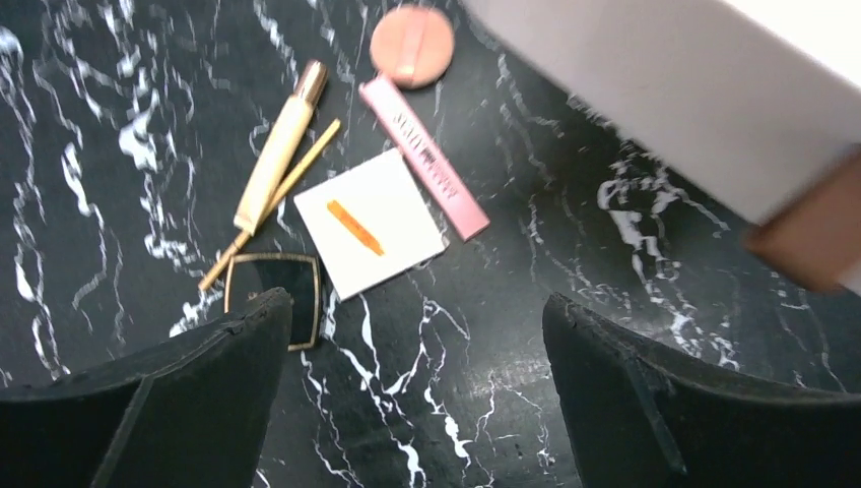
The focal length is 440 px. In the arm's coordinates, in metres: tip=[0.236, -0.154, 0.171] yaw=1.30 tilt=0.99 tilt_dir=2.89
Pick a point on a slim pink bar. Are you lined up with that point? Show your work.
Slim pink bar: pixel (399, 119)
Where the gripper would land, going straight down: (423, 298)
Error right in the image ≈ -0.016 m
Error up in the image ≈ 0.122 m
Image right, in the arm's axes = (cos(yaw), sin(yaw)) = (cos(1.30), sin(1.30)) = (0.267, 0.964)
Image up, in the arm's axes = (-sin(yaw), cos(yaw)) = (-0.964, 0.267)
Move = error right * image right + error up * image up = -0.016 * (0.267, 0.964) + 0.122 * (-0.964, 0.267) = (-0.122, 0.017) m
Target = tip + move = (0.236, -0.154) + (-0.122, 0.017) = (0.114, -0.137) m
Length of the move = sqrt((-0.122)^2 + 0.017^2) = 0.123 m
Lined up (within 0.02 m)? 0.123 >= 0.02, so no
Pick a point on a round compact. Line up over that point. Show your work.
Round compact: pixel (413, 33)
Where the gripper would land, going straight down: (423, 298)
Error right in the image ≈ -0.007 m
Error up in the image ≈ 0.185 m
Image right, in the arm's axes = (cos(yaw), sin(yaw)) = (cos(1.30), sin(1.30)) = (0.267, 0.964)
Image up, in the arm's axes = (-sin(yaw), cos(yaw)) = (-0.964, 0.267)
Move = error right * image right + error up * image up = -0.007 * (0.267, 0.964) + 0.185 * (-0.964, 0.267) = (-0.180, 0.043) m
Target = tip + move = (0.236, -0.154) + (-0.180, 0.043) = (0.056, -0.111) m
Length of the move = sqrt((-0.180)^2 + 0.043^2) = 0.185 m
Lined up to begin with (within 0.02 m)? 0.185 >= 0.02, so no
